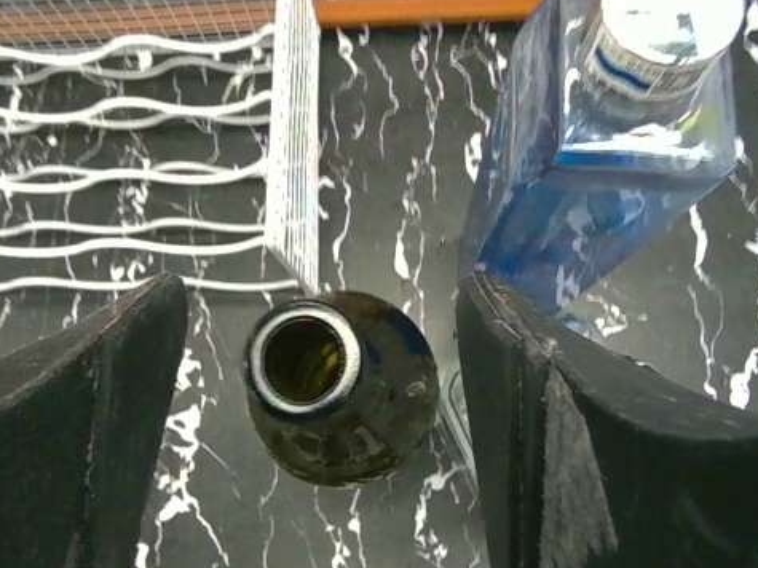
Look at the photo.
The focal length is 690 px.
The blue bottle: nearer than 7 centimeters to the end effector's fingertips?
no
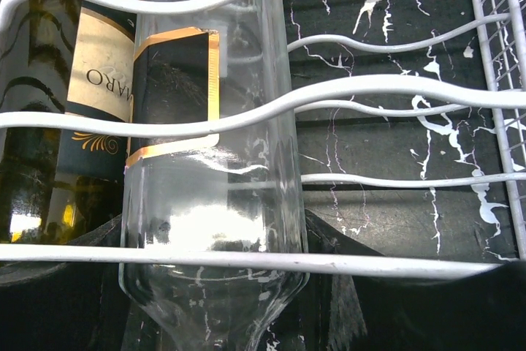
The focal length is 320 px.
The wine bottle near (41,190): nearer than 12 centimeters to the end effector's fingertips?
yes
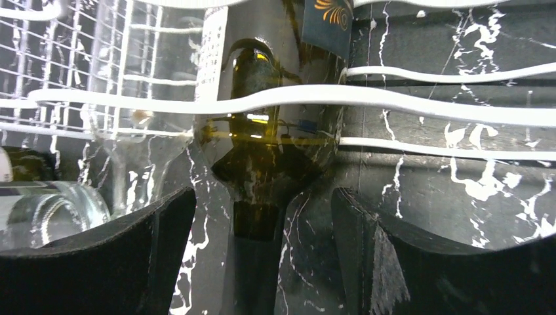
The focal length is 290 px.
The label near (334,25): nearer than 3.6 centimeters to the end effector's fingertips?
no
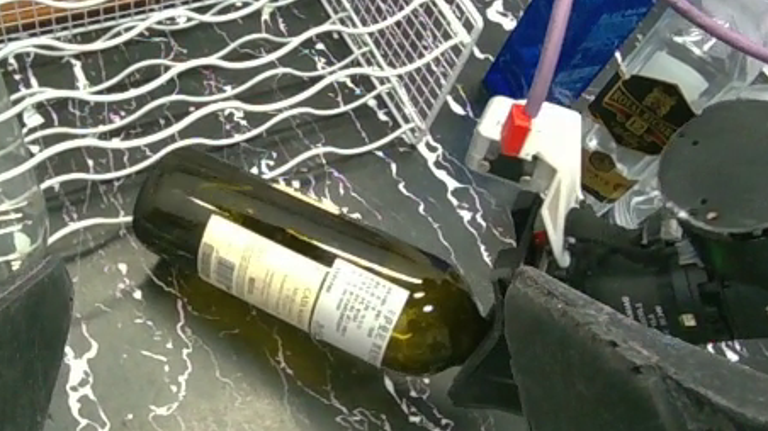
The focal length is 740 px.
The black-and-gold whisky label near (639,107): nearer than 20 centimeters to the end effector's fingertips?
no
